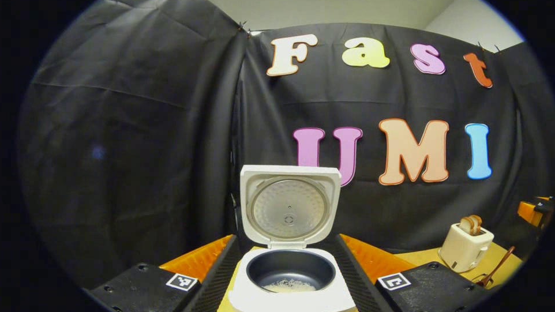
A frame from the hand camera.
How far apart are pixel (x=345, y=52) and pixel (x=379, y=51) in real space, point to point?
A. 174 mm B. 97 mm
A. 174 mm

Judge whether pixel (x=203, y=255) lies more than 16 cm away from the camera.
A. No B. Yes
A. No

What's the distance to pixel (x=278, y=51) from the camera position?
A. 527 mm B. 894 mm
B. 894 mm

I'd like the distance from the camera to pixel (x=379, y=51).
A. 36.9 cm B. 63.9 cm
B. 63.9 cm

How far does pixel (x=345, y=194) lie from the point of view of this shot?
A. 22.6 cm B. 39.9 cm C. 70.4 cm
C. 70.4 cm

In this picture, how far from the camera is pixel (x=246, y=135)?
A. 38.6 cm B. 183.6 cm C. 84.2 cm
C. 84.2 cm

